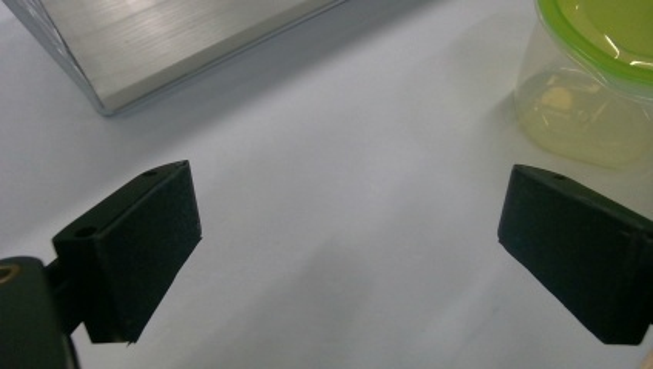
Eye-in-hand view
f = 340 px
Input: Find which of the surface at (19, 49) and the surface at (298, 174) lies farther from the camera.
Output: The surface at (19, 49) is farther.
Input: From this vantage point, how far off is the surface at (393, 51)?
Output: Its depth is about 8.5 in.
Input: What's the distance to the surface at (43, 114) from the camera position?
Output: Roughly 7.7 in from the viewpoint.
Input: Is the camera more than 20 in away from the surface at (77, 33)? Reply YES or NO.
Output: NO
